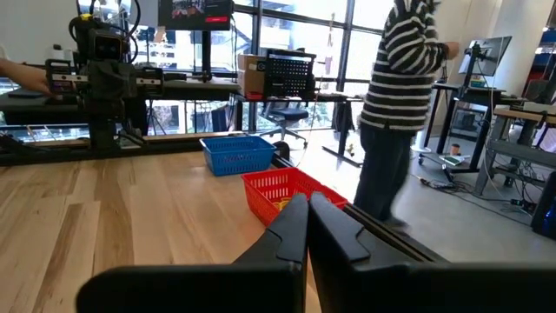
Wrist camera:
whats closer to the camera the point at (542,209) or the point at (490,79)
the point at (542,209)
Could you work out the distance between the point at (542,209) and the point at (490,79)? Give it in cm. A rough figure will do.
approximately 149 cm
The point at (456,249) is how far from the camera? Give it in cm. A rough figure will do.
approximately 191 cm
The point at (365,249) — depth? Give it in cm. A rough figure will do.
approximately 6 cm
I want to know how far the point at (59,116) is from the camera. Give it in cm. A rough figure will do.
approximately 85 cm
